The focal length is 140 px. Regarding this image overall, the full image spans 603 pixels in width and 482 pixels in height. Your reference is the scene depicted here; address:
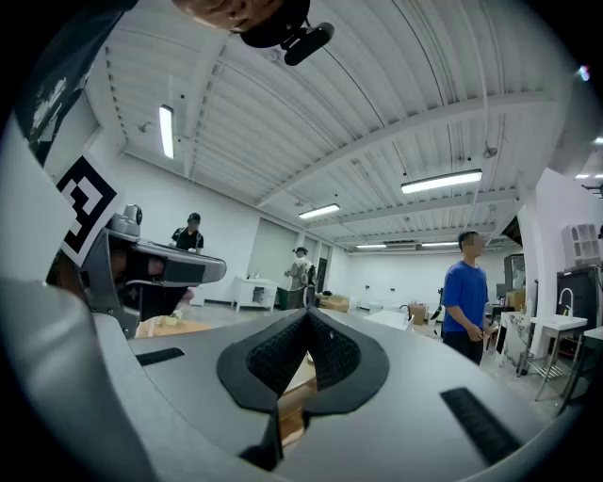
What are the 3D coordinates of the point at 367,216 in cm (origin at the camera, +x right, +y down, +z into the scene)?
(140.8, -56.1, 328.6)

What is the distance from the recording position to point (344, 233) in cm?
518.1

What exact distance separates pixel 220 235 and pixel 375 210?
12.338 ft

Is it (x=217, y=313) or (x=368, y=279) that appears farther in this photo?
(x=368, y=279)

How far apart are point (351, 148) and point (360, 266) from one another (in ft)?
16.03

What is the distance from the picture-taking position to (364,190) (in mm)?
2563

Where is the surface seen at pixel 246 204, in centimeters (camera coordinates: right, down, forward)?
(-171.6, -93.7, 362.6)

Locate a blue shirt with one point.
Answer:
(466, 297)

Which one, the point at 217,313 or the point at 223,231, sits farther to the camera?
the point at 223,231

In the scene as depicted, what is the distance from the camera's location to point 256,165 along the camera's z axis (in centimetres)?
233.2

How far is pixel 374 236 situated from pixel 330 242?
1764 mm

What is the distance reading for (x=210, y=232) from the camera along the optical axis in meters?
2.96

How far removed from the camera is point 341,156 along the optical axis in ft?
5.52

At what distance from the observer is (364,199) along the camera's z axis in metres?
2.83

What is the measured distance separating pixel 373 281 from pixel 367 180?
4.22 meters

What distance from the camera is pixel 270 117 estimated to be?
1398 mm

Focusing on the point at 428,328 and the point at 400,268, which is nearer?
the point at 428,328

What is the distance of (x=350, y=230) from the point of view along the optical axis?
14.850 ft
